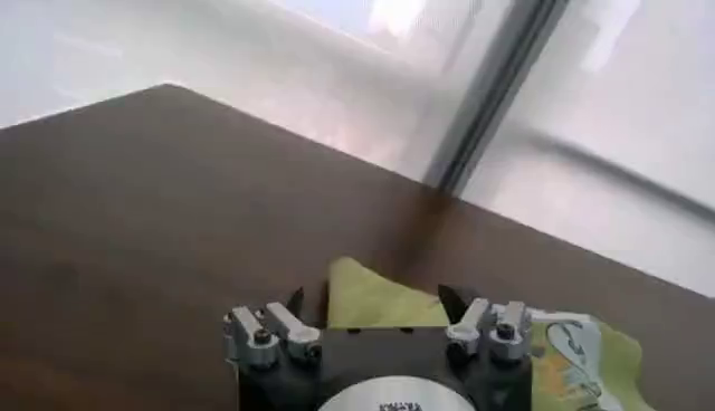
Input: Can you tell how far the spot at pixel x=374, y=122 is from the camera? (in inches)
Output: The spot at pixel x=374, y=122 has a depth from the camera of 29.5 inches.
Input: Estimate the camera's range to the spot at pixel x=518, y=38. (in inches)
Output: The camera's distance to the spot at pixel x=518, y=38 comes out to 26.8 inches.
Input: Give the depth of the spot at pixel x=460, y=115 relative to the camera. (in inches)
Output: The estimated depth of the spot at pixel x=460, y=115 from the camera is 29.3 inches.
Input: What distance separates the spot at pixel x=389, y=105 from the camera? (in inches)
Output: The estimated depth of the spot at pixel x=389, y=105 from the camera is 28.9 inches.
Input: Answer this for the image: the spot at pixel x=656, y=64 closer to the camera than the spot at pixel x=103, y=214? Yes or no?
Output: No.
Input: Guess how far the spot at pixel x=593, y=196 is from the lens. (in inches)
Output: The image puts the spot at pixel x=593, y=196 at a depth of 31.7 inches.
